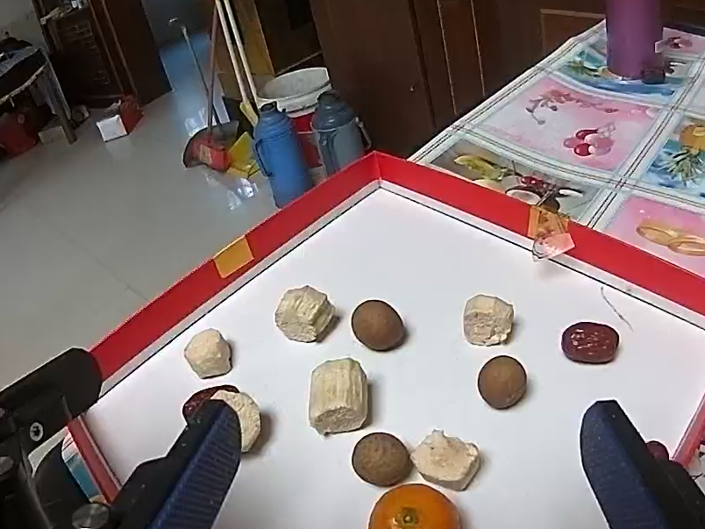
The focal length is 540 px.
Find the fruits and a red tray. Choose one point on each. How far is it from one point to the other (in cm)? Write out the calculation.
Fruits: at (340, 393), depth ≈ 22.0 cm
Red tray: at (645, 275), depth ≈ 26.1 cm
Gap in the image plane ≈ 15.8 cm
Depth gap = 26.1 - 22.0 = 4.1 cm
Total distance = √(gap in the image plane² + depth gap²) = √(15.8² + 4.1²) = 16.3 cm
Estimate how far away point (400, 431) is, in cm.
23.0
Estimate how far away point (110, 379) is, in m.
0.264
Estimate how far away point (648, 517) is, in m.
0.075
